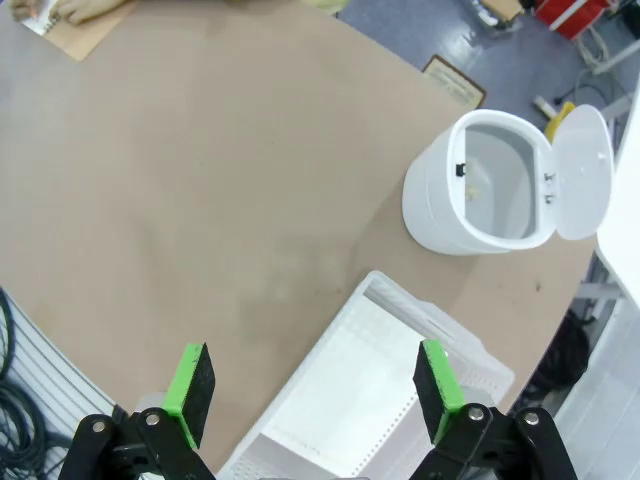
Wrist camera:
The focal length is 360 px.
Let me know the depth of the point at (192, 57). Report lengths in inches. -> Approx. 16.6in
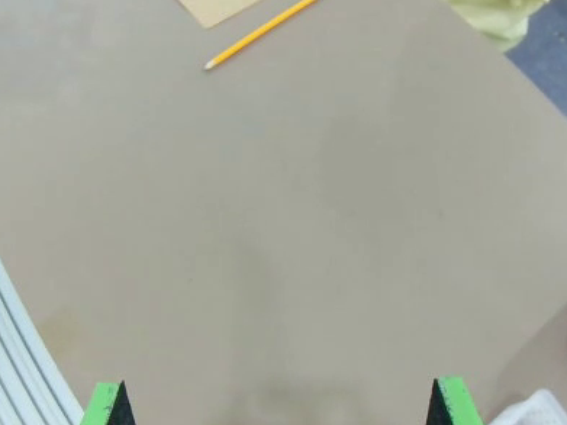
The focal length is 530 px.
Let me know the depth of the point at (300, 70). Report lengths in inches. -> Approx. 22.3in
